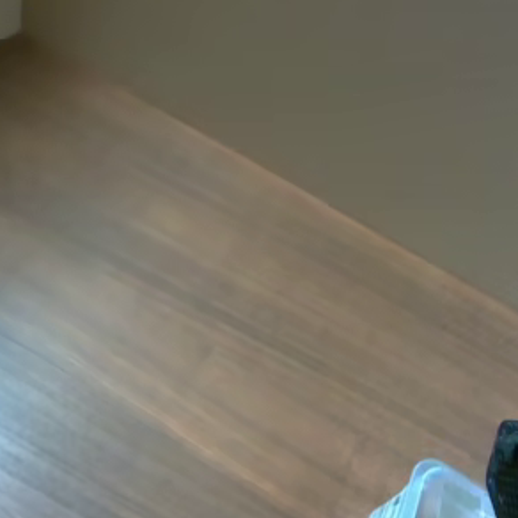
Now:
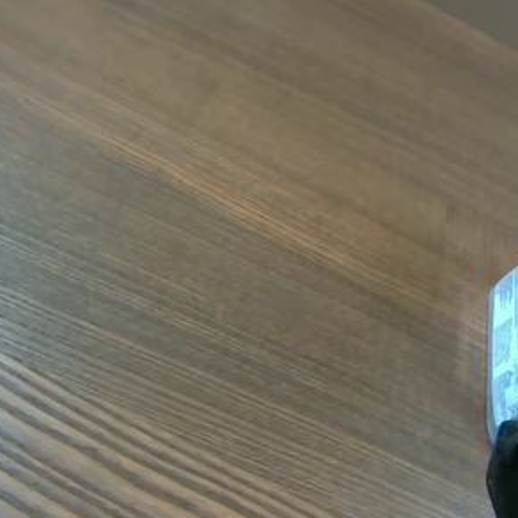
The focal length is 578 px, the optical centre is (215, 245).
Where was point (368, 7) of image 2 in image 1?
[341, 257]
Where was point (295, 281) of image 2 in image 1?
[234, 505]
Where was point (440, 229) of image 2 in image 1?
[348, 462]
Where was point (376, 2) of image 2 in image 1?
[350, 251]
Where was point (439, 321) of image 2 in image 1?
out of view
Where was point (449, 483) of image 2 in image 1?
out of view
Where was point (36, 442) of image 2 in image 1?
out of view
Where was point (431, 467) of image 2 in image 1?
out of view
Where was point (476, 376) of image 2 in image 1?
out of view
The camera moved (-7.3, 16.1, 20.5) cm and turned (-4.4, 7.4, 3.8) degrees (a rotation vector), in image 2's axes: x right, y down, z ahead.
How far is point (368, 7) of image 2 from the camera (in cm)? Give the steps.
Match in image 1: (341, 257)
Lens distortion: small
With the camera's turn undone = (341, 257) rotated by (4.4, -7.4, -3.8) degrees = (264, 207)
Shift in y = 207 - 7 = 200 px
Pixels from centre = 207 - 245 = -38 px
Depth = (focal length * move down - pixels from centre * move ahead) / shift = (578 * 16.1 - (-38) * 20.5) / 200 = (9305.8 - (-779)) / 200 = 10084.8 / 200 = 50.4 cm
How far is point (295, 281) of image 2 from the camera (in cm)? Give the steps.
Match in image 1: (234, 505)
Lens distortion: small
With the camera's turn undone = (234, 505) rotated by (4.4, -7.4, -3.8) degrees = (175, 454)
Shift in y = 454 - 281 = 173 px
Pixels from centre = 454 - 245 = 209 px
Depth = (focal length * move down - pixels from centre * move ahead) / shift = (578 * 16.1 - 209 * 20.5) / 173 = (9305.8 - 4284.5) / 173 = 5021.3 / 173 = 29.0 cm
